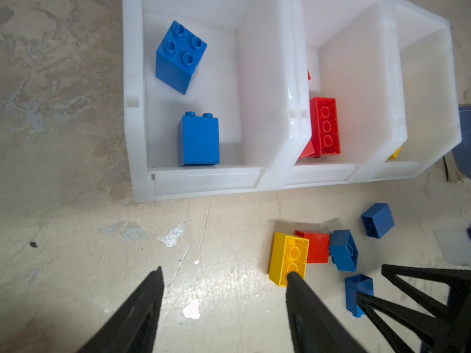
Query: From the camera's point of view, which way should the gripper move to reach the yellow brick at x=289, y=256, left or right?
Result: right
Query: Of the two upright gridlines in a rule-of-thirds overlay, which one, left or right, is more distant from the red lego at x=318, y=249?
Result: left
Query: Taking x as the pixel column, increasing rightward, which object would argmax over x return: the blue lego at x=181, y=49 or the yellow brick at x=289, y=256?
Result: the yellow brick
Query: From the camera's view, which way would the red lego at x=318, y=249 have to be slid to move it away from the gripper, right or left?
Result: right
